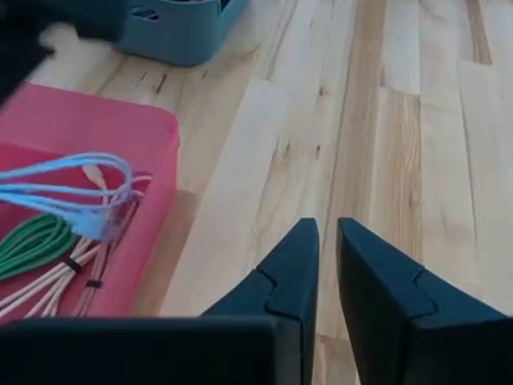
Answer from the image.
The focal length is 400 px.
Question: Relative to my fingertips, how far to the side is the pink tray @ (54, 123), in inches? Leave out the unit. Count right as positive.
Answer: -7.5

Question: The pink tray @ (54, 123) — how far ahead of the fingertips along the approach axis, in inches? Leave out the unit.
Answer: 7.7

